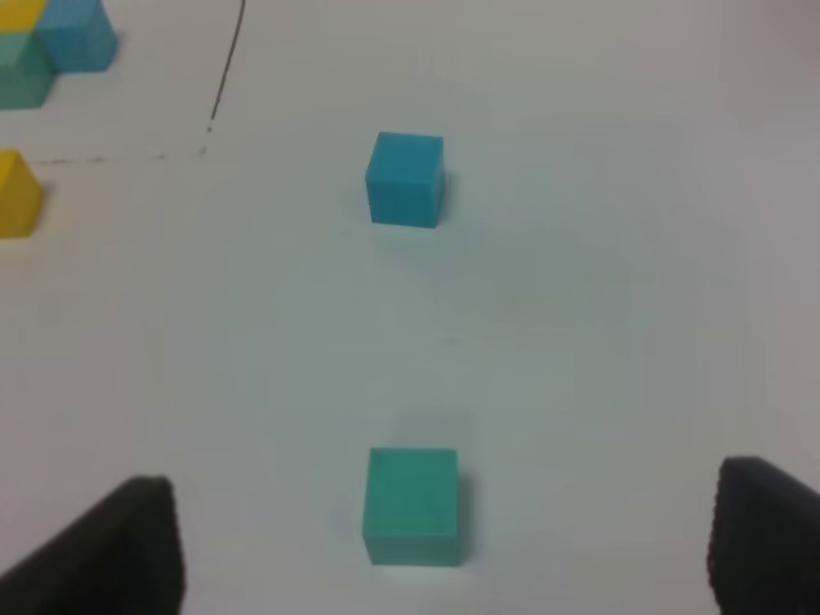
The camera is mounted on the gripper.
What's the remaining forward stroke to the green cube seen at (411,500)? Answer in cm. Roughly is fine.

16 cm

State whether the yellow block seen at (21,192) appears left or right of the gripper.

Left

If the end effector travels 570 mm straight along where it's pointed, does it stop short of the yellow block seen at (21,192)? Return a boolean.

False

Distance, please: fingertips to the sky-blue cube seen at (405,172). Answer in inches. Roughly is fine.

13 in

